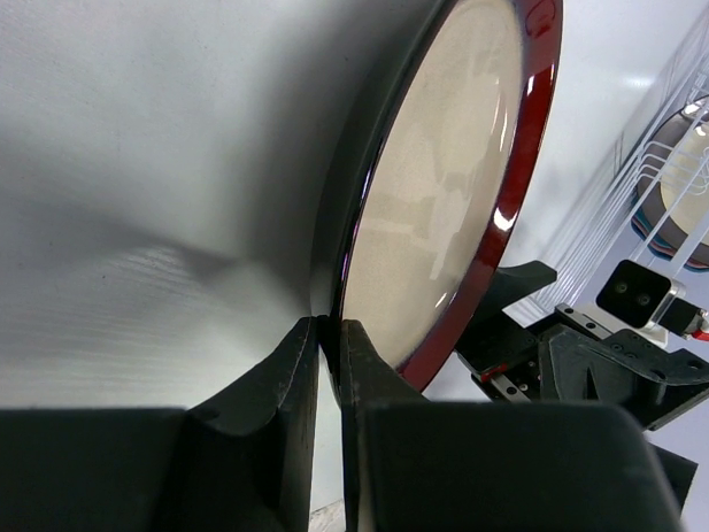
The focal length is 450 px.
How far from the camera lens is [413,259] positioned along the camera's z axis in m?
0.219

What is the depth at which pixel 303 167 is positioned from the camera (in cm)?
16.1

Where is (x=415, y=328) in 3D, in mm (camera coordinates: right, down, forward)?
(36, 36, 264)

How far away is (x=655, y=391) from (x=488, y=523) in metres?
0.258

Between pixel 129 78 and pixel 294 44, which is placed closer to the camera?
pixel 129 78

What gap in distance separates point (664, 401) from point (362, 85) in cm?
22.8

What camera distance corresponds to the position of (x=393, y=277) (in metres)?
0.212

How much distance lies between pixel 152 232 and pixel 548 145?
0.988 ft

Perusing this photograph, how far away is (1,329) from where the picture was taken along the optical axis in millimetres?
111

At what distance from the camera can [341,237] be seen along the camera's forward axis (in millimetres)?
133

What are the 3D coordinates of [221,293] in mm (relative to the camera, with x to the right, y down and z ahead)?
(-48, 10, 162)

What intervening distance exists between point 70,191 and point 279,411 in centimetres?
7.8

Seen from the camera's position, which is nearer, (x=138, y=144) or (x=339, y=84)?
(x=138, y=144)

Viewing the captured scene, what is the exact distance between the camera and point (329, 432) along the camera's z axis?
304 mm

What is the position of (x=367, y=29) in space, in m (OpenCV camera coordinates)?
(0.004, -0.079, 0.150)

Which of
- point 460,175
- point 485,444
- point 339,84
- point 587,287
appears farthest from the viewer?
point 587,287

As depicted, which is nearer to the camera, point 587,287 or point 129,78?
point 129,78

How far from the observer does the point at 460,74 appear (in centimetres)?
17.1

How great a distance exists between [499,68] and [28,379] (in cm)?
20.8

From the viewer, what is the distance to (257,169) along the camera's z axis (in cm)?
14.6

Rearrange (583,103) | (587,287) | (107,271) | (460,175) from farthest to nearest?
(587,287) > (583,103) > (460,175) > (107,271)

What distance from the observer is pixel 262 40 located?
12.4cm

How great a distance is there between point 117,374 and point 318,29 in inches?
5.00
